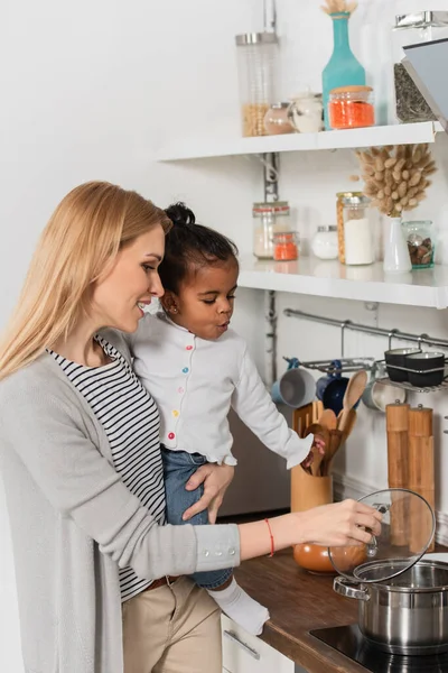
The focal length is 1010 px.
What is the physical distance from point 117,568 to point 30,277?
1.42 feet

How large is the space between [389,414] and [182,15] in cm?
108

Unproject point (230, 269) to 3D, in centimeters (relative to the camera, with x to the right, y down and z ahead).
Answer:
(1, -11, 165)

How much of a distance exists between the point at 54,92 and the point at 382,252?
32.2 inches

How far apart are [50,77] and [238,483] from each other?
1071 mm

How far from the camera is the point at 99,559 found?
1.45m

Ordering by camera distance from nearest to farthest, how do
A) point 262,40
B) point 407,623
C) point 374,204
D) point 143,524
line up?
point 143,524 < point 407,623 < point 374,204 < point 262,40

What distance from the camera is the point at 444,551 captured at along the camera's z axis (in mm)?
2029

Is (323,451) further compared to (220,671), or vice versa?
(323,451)

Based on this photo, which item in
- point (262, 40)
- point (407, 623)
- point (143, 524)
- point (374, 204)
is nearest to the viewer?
point (143, 524)

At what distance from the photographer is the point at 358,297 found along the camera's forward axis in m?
1.92

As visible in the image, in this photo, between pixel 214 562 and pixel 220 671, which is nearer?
pixel 214 562

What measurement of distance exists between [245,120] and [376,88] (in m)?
0.36

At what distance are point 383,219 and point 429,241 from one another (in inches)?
7.1

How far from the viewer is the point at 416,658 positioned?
5.41 ft

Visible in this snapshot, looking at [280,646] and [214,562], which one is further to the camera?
[280,646]

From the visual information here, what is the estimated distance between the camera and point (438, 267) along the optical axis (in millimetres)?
2016

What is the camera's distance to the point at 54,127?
2.29 meters

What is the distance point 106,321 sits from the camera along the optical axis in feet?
4.79

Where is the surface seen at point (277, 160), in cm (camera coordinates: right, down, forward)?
(13, -44, 256)

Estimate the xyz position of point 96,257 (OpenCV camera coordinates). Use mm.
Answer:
(-175, -109, 1394)

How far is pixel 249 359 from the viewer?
1.74 m

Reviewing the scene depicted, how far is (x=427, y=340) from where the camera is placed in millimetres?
2061
